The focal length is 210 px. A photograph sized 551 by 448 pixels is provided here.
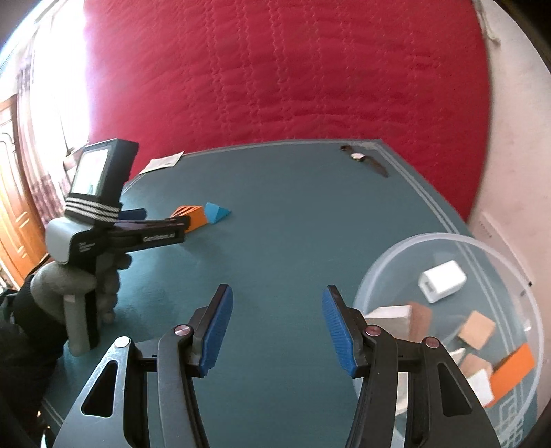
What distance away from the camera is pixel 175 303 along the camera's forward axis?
193mm

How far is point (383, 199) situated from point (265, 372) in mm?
289

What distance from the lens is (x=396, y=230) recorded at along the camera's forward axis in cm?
24.4

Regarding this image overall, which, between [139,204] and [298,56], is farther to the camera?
[298,56]

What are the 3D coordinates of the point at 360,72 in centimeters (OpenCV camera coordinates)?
(24.4, -47.0, 45.0)

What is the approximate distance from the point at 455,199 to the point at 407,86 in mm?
483

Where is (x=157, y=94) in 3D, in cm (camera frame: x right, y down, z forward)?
(-41.3, -48.5, 53.4)

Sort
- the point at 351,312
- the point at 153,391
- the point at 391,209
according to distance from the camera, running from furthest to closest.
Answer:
the point at 391,209 > the point at 153,391 > the point at 351,312

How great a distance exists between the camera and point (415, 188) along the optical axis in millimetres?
324

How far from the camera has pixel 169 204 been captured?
36.6 cm

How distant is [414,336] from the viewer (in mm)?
128

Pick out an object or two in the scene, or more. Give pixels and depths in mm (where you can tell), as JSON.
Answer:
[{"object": "white cube", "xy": [443, 281], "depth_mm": 149}, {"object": "orange block", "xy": [513, 370]}, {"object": "clear round plastic bowl", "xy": [448, 238]}, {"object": "blue prism", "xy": [216, 212], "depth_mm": 296}]

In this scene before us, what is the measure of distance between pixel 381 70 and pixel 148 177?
0.76m

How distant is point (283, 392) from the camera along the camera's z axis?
0.12m

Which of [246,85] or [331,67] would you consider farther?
[246,85]

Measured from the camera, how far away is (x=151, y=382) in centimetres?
12.5

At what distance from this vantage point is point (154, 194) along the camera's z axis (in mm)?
418

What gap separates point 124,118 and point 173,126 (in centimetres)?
25.6
